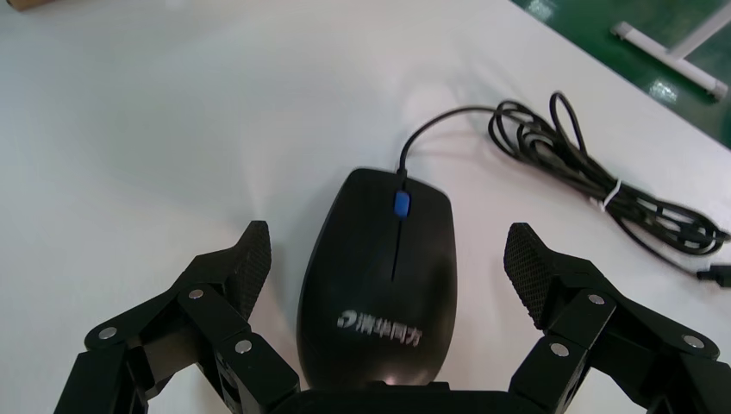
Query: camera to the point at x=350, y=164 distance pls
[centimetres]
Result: 19.2 centimetres.
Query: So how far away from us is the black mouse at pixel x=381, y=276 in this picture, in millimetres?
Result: 136 millimetres.
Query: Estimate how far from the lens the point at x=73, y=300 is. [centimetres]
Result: 13.7 centimetres.
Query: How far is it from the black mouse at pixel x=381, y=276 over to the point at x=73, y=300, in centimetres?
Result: 11.4 centimetres.
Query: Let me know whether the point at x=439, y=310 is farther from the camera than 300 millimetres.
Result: No.
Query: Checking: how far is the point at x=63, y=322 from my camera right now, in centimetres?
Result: 13.3 centimetres.
